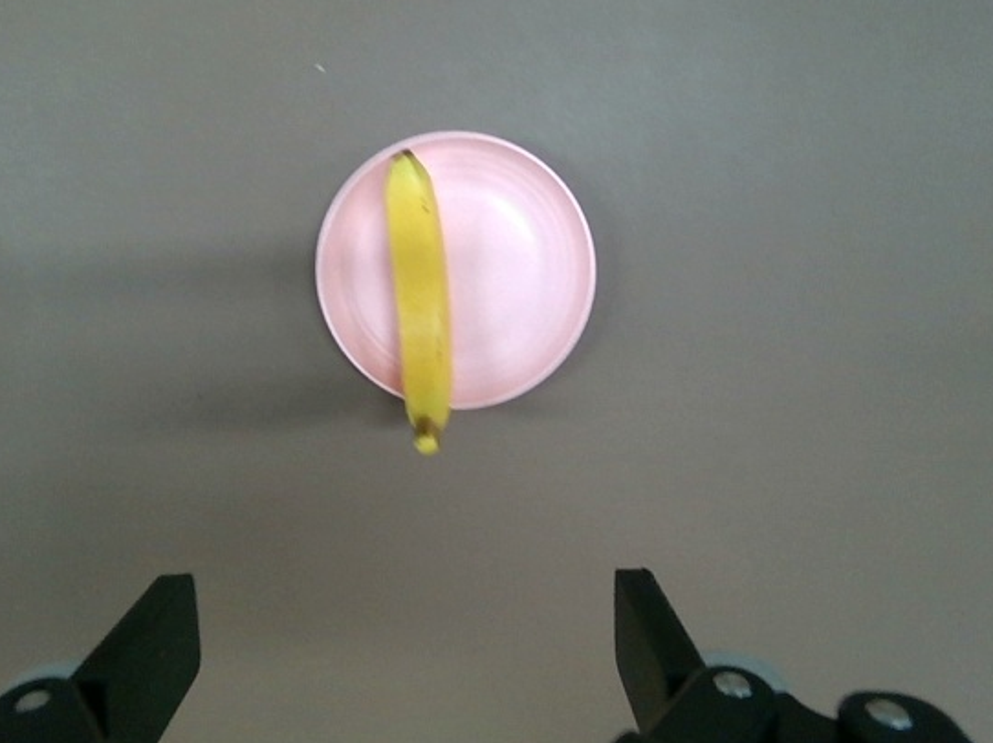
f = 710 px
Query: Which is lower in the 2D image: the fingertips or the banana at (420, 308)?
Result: the fingertips
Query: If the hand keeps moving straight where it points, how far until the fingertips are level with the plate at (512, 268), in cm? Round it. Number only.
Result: 36
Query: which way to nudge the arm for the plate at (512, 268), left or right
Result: right
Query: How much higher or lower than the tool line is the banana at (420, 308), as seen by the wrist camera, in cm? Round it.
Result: up: 3
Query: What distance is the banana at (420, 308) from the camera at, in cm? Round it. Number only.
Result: 48
